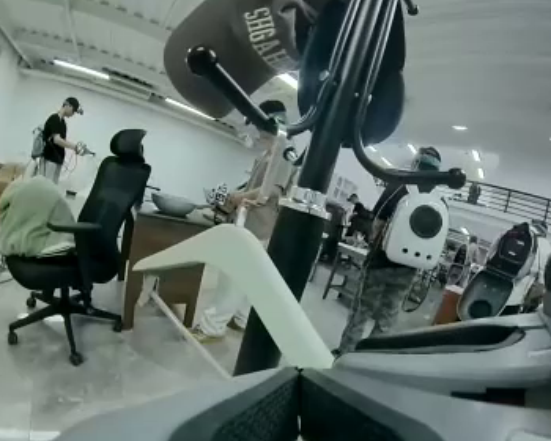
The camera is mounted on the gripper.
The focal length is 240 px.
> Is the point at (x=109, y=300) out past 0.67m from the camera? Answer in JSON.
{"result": true}
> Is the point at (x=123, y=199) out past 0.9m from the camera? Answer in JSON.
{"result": true}
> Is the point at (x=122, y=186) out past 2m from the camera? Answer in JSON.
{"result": false}
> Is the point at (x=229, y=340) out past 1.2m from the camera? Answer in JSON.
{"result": true}
